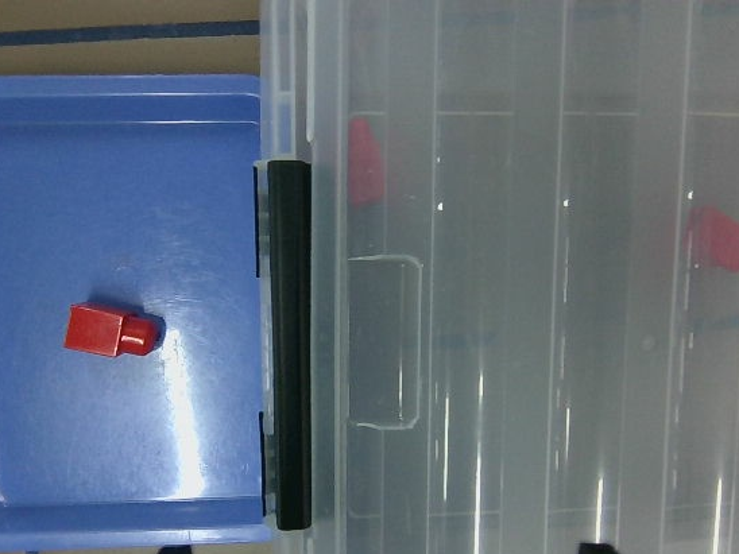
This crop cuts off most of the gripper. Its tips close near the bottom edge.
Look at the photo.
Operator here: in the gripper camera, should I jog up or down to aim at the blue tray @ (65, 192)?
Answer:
Up
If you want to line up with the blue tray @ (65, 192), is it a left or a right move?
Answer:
Left
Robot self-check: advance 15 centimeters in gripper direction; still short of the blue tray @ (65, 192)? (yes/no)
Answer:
Yes
